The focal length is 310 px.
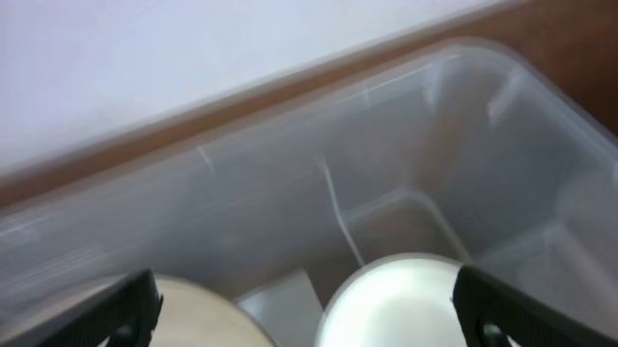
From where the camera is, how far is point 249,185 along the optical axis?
16.7 cm

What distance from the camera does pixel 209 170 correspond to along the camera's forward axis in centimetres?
14.5

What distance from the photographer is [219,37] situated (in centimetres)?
29.2

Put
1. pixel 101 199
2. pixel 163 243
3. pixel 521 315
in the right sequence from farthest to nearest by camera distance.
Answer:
1. pixel 163 243
2. pixel 101 199
3. pixel 521 315

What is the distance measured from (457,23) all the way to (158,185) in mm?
380

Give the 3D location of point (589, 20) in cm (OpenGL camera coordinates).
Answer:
(31.1, 17.1, -34.6)

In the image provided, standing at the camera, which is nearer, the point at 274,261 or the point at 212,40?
the point at 274,261

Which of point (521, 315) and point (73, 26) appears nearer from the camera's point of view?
point (521, 315)

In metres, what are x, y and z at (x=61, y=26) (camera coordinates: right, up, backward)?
(-0.192, 0.114, -0.239)

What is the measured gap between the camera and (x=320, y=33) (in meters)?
0.328

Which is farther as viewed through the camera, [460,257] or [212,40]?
[212,40]

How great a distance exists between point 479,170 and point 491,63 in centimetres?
6.8

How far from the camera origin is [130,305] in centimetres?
8.1

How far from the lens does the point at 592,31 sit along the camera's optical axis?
33.8cm

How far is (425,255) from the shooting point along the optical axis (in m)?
0.239

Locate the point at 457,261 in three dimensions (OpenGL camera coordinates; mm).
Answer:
(110, -66, -234)

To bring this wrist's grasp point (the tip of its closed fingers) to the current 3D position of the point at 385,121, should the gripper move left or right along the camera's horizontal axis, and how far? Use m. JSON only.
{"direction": "right", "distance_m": 0.042}

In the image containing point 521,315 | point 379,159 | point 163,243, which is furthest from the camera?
point 379,159

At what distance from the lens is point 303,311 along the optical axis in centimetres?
22.8

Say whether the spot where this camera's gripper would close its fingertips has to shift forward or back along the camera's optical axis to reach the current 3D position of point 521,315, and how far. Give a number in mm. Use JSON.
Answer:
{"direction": "back", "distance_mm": 28}

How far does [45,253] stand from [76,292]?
0.143ft

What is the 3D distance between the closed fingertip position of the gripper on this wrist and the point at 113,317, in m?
0.051

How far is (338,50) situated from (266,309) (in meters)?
0.277

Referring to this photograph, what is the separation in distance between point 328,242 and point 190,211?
122 mm

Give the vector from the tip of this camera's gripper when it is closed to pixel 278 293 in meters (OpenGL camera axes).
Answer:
(-0.023, -0.056, -0.141)

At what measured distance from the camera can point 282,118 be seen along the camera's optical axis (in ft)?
0.482
